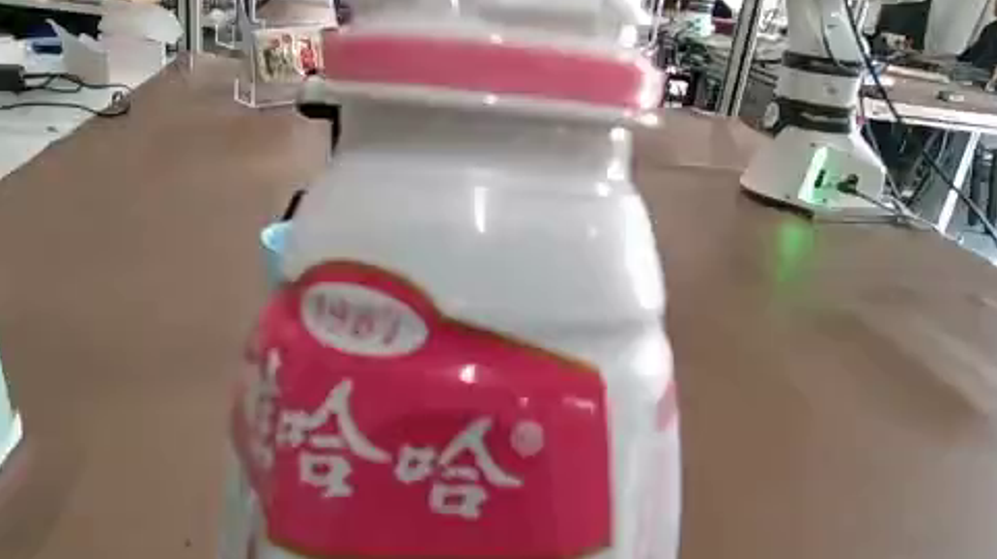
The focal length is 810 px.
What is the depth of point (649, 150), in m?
1.37
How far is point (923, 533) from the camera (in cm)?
47.8
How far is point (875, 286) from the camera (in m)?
0.87
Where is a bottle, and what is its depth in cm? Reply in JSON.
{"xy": [457, 442], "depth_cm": 7.7}
